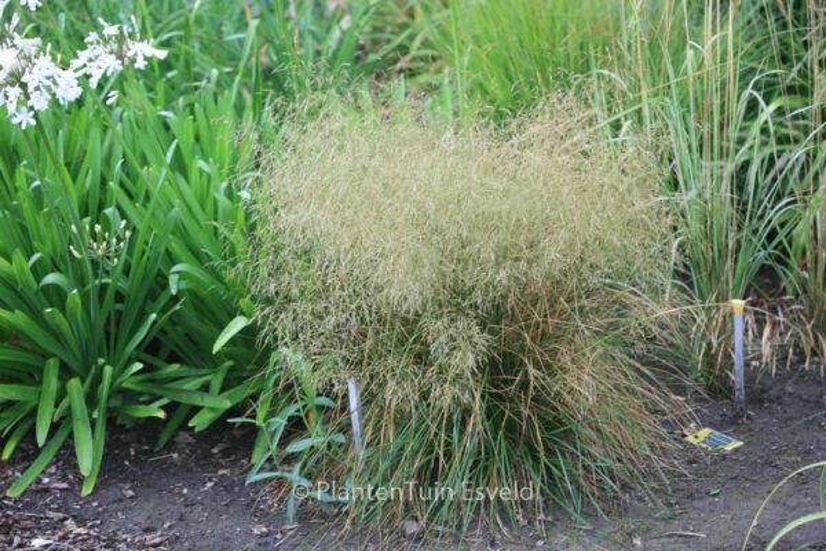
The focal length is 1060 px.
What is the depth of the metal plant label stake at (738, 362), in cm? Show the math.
Endpoints: (738, 299), (737, 408)
Physical size ~ 35.2 cm
Size in the image = sqrt((738 - 737)**2 + (408 - 299)**2) = 109 px
Distance = focal length * physical size / size in the image = 1060 * 35.2 / 109 = 342.3 cm
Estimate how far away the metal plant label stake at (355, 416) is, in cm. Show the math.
Endpoints: (352, 377), (360, 456)
Physical size ~ 21.6 cm
Size in the image = sqrt((360 - 352)**2 + (456 - 377)**2) = 79 px
Distance = focal length * physical size / size in the image = 1060 * 21.6 / 79 = 289.8 cm
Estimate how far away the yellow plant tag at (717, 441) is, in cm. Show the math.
Endpoints: (685, 433), (735, 449)
Physical size ~ 16.6 cm
Size in the image = sqrt((735 - 685)**2 + (449 - 433)**2) = 52 px
Distance = focal length * physical size / size in the image = 1060 * 16.6 / 52 = 338.4 cm
